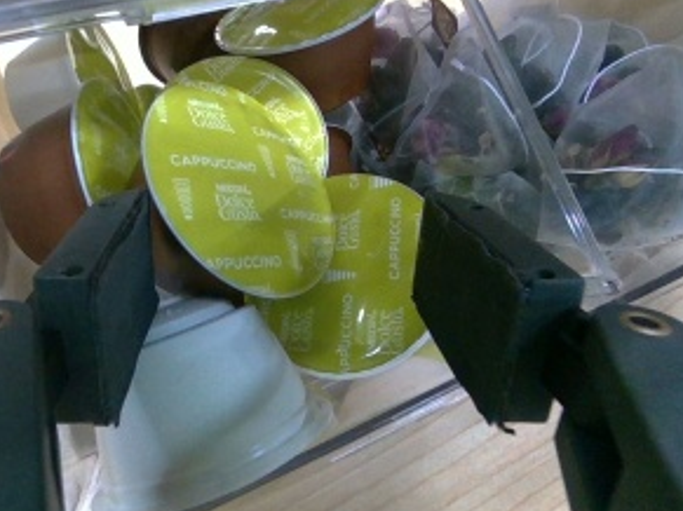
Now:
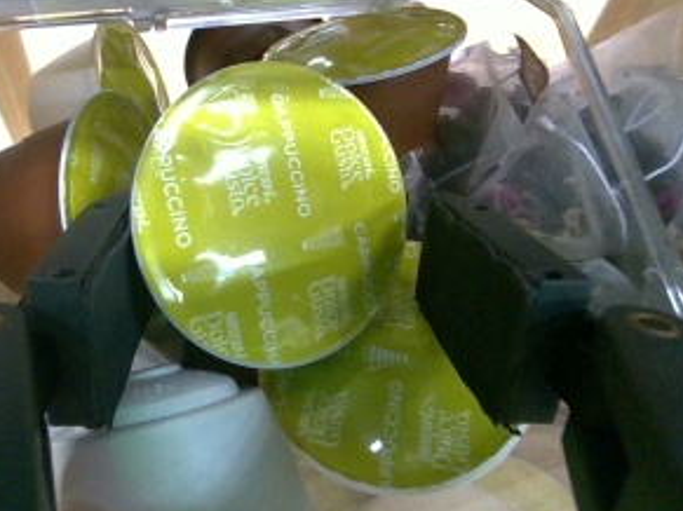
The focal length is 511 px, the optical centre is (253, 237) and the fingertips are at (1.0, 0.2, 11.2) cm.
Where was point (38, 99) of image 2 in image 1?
[18, 88]
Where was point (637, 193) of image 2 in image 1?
[526, 119]
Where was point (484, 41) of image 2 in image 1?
out of view
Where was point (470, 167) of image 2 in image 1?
[401, 109]
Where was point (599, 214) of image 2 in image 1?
[505, 136]
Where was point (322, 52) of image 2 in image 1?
[265, 21]
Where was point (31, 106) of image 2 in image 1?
[10, 95]
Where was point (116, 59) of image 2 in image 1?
[82, 46]
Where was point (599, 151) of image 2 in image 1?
[499, 85]
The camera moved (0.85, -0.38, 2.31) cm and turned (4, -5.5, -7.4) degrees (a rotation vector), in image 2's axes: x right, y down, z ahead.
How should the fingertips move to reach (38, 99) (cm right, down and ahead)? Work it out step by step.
Same point in image 1: (18, 88)
Lens distortion: small
With the camera's turn undone = (18, 88) rotated by (-4, 5.5, 7.4) degrees = (96, 106)
Disparity in x = 96 - 38 = 58 px
Pixels from centre = 96 - 253 = -157 px
Depth = (focal length * move right - pixels from centre * move ahead) / disparity = (511 * 0.85 - (-157) * 2.31) / 58 = (434.35 - (-362.67)) / 58 = 797.02 / 58 = 13.7 cm
Right of the camera = (x - centre x) * depth / focal length = (38 - 253) * 13.7 / 511 = -5.8 cm
Down from the camera = (y - centre y) * depth / focal length = (99 - 237) * 13.7 / 511 = -3.7 cm
From the fingertips = (right, down, depth) - fingertips = (-5.8, -3.7, 13.7) - (1.0, 0.2, 11.2) = (-6.8, -3.9, 2.5) cm
Between the fingers? no
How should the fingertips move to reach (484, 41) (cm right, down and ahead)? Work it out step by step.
Same point in image 1: out of view, so can't triangulate
Depth by eye: about 14.9 cm
Right of the camera = (x - centre x) * depth / focal length = (484 - 253) * 14.9 / 511 = 6.7 cm
Down from the camera = (y - centre y) * depth / focal length = (41 - 237) * 14.9 / 511 = -5.7 cm
From the fingertips = (right, down, depth) - fingertips = (6.7, -5.7, 14.9) - (1.0, 0.2, 11.2) = (5.7, -5.9, 3.7) cm
Between the fingers? no
